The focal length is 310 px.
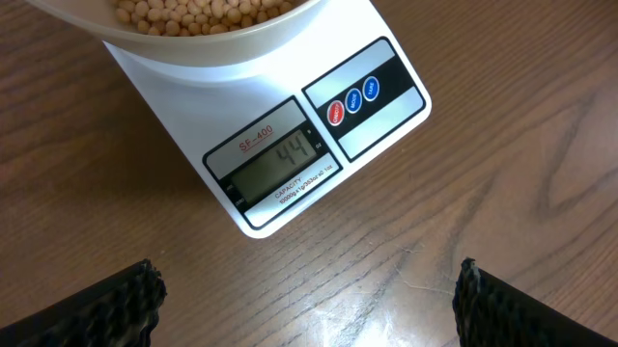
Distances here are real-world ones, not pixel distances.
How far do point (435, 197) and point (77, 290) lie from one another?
0.779 ft

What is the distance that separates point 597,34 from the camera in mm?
258

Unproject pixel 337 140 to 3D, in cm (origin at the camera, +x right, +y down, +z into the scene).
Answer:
(1.7, -2.2, 20.2)

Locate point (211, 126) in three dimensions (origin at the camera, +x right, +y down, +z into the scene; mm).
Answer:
(-58, -28, 184)

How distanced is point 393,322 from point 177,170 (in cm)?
17.5

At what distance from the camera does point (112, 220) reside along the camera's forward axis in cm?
19.0

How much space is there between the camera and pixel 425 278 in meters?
0.22

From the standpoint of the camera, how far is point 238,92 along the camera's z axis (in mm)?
187

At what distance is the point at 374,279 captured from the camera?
0.21 m

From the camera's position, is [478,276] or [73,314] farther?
[478,276]

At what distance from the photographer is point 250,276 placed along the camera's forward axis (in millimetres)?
200

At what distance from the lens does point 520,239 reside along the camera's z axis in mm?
232

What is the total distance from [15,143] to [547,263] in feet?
1.21

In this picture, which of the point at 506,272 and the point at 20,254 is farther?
the point at 506,272

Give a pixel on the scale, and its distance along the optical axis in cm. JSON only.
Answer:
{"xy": [387, 125], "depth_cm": 21.0}

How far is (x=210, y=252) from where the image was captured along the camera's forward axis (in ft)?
0.65

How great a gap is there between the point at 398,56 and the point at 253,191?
0.13 metres

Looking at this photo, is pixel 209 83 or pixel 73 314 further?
pixel 209 83
